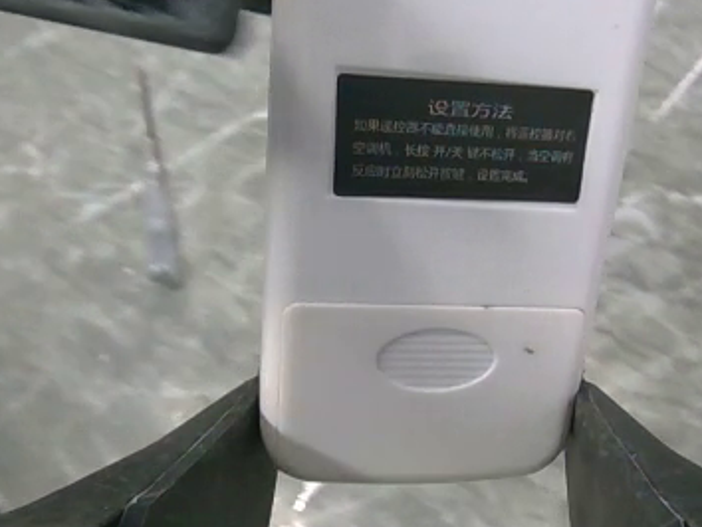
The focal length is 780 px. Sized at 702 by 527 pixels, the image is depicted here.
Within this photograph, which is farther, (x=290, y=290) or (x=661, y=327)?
(x=661, y=327)

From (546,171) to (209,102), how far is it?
341 millimetres

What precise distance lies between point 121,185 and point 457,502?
0.794ft

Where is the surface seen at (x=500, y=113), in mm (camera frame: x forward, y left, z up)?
(108, -21, 21)

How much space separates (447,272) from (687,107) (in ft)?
0.890

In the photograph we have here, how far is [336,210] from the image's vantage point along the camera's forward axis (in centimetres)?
11.3

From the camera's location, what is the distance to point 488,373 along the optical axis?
0.123 meters

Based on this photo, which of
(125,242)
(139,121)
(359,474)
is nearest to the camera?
(359,474)

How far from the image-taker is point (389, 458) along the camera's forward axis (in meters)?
0.127

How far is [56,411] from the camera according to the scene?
38.3 centimetres

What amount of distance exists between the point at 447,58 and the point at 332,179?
0.023m

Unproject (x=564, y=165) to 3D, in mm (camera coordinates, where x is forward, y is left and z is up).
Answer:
(111, -31, 14)

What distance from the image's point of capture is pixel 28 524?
0.084 meters

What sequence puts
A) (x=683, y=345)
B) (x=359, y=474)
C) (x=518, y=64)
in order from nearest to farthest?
(x=518, y=64) < (x=359, y=474) < (x=683, y=345)

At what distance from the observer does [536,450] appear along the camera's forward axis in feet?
0.422

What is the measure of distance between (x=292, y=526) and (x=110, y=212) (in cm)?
19.3

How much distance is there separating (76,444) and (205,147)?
15.9 cm

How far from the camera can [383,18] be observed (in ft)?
0.341

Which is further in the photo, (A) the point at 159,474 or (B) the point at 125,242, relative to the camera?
(B) the point at 125,242

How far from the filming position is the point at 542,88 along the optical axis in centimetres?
10.7

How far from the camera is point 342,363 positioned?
12.1 cm

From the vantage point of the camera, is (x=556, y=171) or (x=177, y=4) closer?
(x=177, y=4)

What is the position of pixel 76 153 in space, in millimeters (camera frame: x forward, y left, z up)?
(444, 146, 59)
